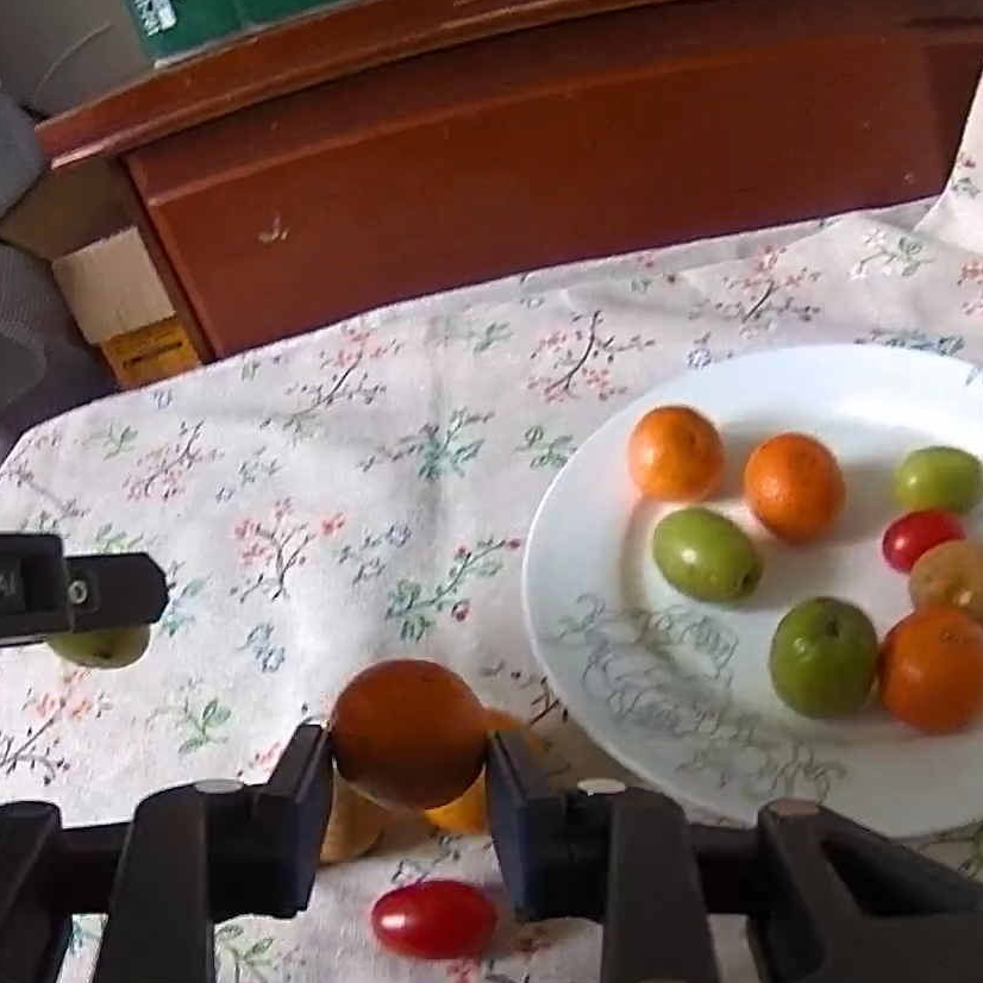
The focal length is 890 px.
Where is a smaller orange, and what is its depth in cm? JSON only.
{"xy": [676, 456], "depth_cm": 27.5}
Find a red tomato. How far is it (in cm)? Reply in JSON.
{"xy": [438, 918], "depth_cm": 19.6}
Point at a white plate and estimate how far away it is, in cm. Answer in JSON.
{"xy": [663, 676], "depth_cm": 23.7}
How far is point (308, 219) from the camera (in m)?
0.415
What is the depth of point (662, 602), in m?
0.262
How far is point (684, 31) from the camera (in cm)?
32.7
